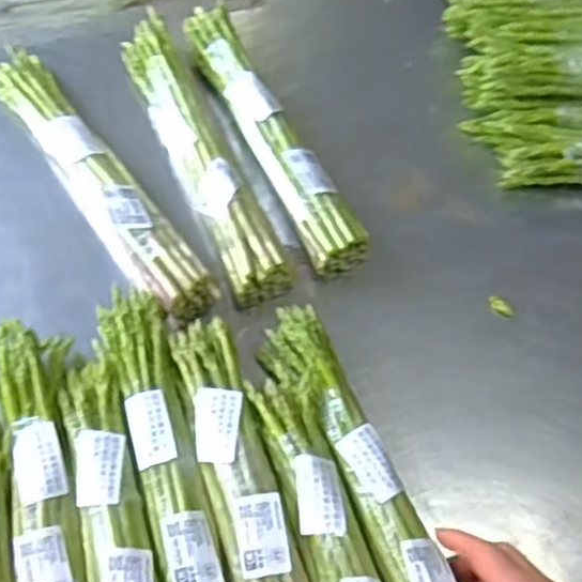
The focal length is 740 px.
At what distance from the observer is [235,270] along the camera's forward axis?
56.1 cm

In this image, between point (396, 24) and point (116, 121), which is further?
point (396, 24)

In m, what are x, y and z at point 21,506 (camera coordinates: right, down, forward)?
(-0.173, 0.138, 0.465)

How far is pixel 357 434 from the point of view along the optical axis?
500mm

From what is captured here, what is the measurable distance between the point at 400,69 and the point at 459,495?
1.334 ft

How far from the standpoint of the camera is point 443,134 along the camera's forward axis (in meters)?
0.692

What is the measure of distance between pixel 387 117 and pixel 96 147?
0.881 feet

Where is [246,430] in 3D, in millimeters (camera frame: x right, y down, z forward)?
(-30, 94, 493)

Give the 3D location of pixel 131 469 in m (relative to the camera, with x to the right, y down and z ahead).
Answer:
(-0.108, 0.120, 0.492)

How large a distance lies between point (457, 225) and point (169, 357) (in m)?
0.273

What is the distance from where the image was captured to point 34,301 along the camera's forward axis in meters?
0.589

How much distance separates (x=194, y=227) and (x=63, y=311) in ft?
0.428

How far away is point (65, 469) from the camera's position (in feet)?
1.590

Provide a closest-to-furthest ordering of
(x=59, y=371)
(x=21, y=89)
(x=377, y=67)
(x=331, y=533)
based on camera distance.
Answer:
(x=331, y=533) → (x=59, y=371) → (x=21, y=89) → (x=377, y=67)

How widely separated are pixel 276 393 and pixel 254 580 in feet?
0.404

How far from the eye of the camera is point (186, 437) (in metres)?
0.503

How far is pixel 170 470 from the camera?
1.591 feet

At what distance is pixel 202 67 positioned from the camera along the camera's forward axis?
68.2 centimetres

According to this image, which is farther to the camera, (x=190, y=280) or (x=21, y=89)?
(x=21, y=89)

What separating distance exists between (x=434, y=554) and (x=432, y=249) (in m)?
0.258

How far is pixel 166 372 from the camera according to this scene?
520mm

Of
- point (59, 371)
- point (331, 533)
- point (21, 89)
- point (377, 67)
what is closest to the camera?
point (331, 533)

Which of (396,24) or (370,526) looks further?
(396,24)
